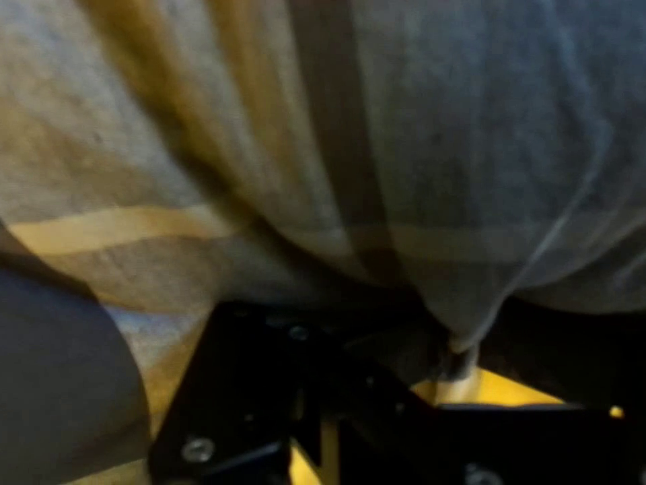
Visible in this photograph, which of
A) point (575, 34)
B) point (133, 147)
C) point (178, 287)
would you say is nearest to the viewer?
point (575, 34)

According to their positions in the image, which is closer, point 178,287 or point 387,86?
point 387,86

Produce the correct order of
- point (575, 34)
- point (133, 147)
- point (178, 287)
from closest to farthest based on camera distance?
point (575, 34), point (133, 147), point (178, 287)

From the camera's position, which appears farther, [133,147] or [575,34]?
[133,147]

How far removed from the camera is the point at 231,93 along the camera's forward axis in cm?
9.0

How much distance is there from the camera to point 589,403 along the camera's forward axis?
3.32 inches

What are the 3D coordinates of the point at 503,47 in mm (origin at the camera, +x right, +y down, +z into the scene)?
(29, -31, 78)

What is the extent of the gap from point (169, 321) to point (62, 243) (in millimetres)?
32

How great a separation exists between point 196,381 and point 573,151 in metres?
0.083

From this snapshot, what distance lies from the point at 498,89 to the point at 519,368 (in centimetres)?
7.2

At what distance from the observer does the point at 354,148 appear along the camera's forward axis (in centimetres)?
9.2

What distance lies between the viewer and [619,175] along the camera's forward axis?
0.088 metres

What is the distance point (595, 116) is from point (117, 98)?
0.282 feet

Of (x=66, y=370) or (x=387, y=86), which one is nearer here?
(x=387, y=86)

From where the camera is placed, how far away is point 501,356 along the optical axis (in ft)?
0.406

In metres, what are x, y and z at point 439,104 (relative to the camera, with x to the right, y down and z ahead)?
(0.020, -0.024, 0.084)

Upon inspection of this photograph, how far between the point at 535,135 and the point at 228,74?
5.5cm

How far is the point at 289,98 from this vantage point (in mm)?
87

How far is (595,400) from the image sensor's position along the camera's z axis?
0.281ft

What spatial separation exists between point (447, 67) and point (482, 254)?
0.037 metres

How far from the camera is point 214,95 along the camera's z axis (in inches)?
3.55

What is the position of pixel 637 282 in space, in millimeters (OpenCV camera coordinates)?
(67, 9, 102)

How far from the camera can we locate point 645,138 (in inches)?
3.33
